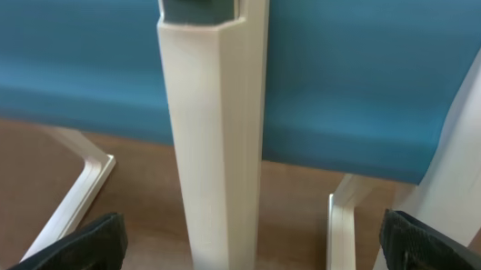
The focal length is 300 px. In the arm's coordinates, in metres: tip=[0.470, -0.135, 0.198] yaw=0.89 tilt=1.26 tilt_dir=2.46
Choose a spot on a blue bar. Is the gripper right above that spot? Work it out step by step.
Blue bar: at (55, 49)
Where the gripper would land: below the picture
Gap right in the picture ~ -0.081 m
Gap up in the picture ~ 0.055 m
Picture right, in the arm's axes = (cos(yaw), sin(yaw)) = (cos(0.89), sin(0.89)) = (0.629, 0.777)
Picture up, in the arm's axes = (-sin(yaw), cos(yaw)) = (-0.777, 0.629)
Move = gap right * picture right + gap up * picture up = -0.081 * (0.629, 0.777) + 0.055 * (-0.777, 0.629) = (-0.094, -0.028) m
Target = tip + move = (0.470, -0.135) + (-0.094, -0.028) = (0.376, -0.163) m
Length of the move = sqrt((-0.094)**2 + (-0.028)**2) = 0.098 m
Lined up (within 0.02 m)? 0.098 >= 0.02, so no
